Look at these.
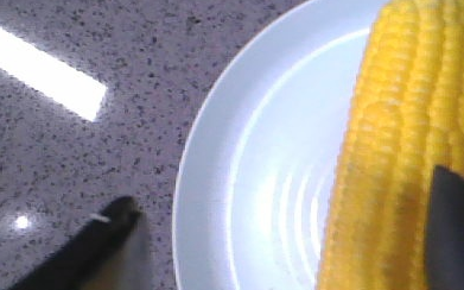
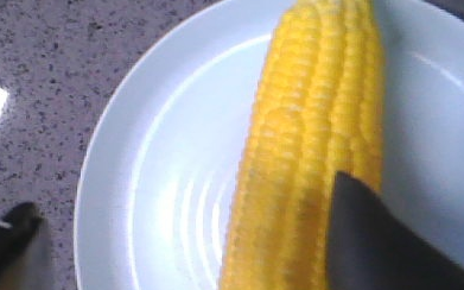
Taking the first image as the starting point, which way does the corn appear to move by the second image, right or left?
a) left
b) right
a) left

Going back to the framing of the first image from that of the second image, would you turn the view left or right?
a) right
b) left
b) left

